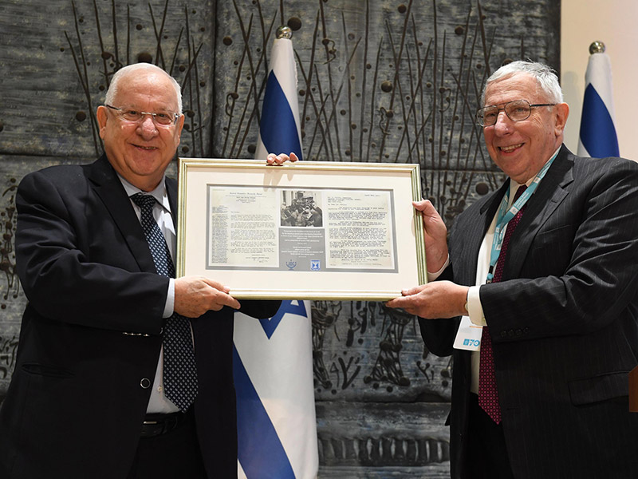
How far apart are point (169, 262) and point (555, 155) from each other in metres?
1.49

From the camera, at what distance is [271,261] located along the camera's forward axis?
7.45 ft

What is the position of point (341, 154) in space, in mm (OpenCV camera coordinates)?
(135, -503, 3891)

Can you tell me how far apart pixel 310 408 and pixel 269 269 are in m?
1.25

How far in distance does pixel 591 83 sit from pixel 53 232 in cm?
293

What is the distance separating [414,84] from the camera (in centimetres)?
397

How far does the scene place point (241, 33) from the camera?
3865 millimetres

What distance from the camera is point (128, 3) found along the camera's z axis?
3826mm

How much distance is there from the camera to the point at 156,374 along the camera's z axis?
2.16m

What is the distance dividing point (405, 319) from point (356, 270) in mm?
1599

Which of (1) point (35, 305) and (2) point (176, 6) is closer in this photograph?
(1) point (35, 305)

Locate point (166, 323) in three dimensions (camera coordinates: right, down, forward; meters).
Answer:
(-0.51, 0.28, 2.20)

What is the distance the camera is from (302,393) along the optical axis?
322 centimetres

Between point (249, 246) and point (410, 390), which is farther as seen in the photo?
point (410, 390)

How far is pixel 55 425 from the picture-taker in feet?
6.51

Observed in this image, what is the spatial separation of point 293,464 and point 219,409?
3.42 feet

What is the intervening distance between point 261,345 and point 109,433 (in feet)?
4.11

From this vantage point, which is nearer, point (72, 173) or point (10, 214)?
point (72, 173)

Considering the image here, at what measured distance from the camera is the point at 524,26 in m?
4.04

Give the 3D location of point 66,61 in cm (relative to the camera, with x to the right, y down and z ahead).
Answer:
(-145, -102, 378)

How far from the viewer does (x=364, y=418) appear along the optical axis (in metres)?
3.74
